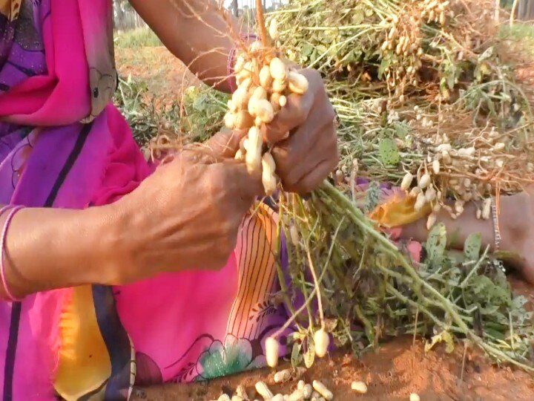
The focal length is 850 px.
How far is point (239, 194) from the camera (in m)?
0.534
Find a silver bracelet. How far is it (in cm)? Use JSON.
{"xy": [496, 234], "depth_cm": 79.7}
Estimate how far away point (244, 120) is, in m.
0.538
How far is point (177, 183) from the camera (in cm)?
52.4
